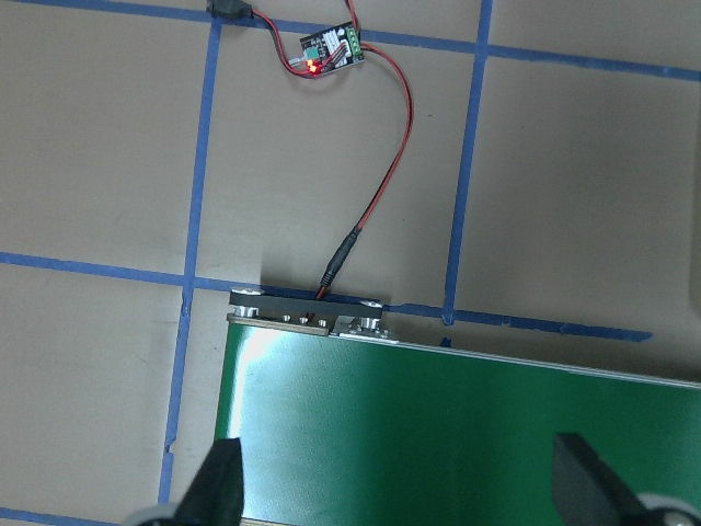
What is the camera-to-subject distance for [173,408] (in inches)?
18.44

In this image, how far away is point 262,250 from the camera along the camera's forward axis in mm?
463

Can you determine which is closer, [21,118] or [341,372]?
[341,372]

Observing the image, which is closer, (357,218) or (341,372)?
(341,372)

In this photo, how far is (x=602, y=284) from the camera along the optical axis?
1.507ft

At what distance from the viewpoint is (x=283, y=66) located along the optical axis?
1.505 ft

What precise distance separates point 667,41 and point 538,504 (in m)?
0.41

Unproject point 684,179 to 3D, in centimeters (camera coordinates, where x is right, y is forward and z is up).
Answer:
(29.7, 45.6, 7.7)

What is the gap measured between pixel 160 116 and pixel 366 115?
0.19 metres

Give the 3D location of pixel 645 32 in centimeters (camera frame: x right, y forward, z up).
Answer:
(26.2, 45.3, 20.9)

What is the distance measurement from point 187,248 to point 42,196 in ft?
0.47

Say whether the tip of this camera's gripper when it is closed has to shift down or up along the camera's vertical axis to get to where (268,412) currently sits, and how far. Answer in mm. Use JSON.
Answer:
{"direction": "down", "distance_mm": 58}

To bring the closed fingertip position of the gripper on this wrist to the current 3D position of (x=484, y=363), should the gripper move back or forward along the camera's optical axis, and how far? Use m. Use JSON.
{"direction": "forward", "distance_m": 0.233}

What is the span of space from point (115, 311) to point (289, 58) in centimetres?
28.0

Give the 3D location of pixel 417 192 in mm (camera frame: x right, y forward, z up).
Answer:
(58, 460, 66)

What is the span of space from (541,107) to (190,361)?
39.3 cm

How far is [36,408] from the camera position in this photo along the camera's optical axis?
1.544ft

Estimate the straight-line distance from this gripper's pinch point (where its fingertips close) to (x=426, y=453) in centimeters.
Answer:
25.5

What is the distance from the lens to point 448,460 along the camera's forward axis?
1.295ft

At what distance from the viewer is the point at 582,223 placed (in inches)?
18.05

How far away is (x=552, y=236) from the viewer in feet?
1.51

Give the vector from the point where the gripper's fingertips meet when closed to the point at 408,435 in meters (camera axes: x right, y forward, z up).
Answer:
(0.030, 0.235, -0.075)

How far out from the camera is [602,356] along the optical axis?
461 mm

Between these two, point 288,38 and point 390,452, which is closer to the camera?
point 390,452

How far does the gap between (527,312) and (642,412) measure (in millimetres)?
119
